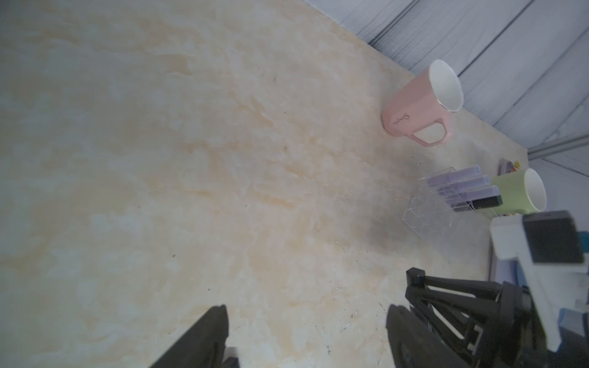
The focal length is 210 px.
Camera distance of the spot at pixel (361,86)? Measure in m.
0.403 meters

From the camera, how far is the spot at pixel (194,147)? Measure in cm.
25.8 centimeters

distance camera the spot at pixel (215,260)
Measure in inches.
9.7 inches

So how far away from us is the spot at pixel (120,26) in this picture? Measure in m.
0.247 meters

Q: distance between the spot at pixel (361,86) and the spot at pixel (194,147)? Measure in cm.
32.3 centimeters

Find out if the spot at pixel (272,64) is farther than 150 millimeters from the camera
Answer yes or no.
yes

